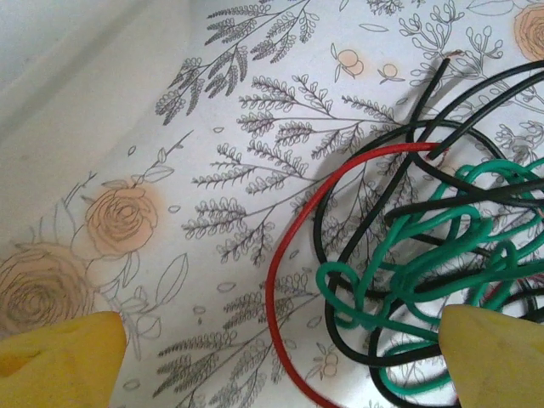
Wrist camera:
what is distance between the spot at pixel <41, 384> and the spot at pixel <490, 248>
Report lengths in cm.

15.9 centimeters

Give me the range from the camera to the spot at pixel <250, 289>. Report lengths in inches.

5.1 inches

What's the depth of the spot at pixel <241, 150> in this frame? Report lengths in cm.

13.8 centimeters

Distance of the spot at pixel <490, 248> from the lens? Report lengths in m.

0.141 meters

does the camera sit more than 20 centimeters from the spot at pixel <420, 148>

No

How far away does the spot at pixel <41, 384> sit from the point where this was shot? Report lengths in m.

0.064 meters

